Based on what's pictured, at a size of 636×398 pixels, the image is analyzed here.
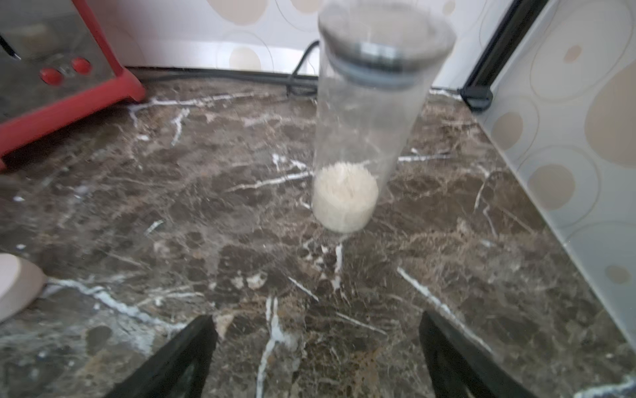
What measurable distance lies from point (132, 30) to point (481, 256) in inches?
23.26

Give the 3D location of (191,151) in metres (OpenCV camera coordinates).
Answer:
(-0.149, -0.052, 0.265)

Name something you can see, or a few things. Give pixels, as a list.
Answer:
- glass jar (365, 131)

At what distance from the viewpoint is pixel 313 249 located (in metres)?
0.206

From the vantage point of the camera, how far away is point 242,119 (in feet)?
1.002

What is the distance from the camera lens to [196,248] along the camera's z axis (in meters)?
0.198

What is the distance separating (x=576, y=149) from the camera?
0.889 feet

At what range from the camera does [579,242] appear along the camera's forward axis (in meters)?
0.264

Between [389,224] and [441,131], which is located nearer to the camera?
[389,224]

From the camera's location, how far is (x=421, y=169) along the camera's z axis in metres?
0.273

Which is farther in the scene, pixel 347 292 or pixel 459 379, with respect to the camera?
pixel 347 292

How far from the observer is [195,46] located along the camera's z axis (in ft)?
1.311

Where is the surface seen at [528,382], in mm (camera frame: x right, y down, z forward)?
(152, 124, 159)

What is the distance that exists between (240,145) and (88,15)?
0.189 m

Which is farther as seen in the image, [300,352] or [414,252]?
[414,252]

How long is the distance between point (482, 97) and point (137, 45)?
0.605 m

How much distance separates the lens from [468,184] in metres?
0.264

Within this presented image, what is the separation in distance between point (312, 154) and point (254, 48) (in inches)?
10.43
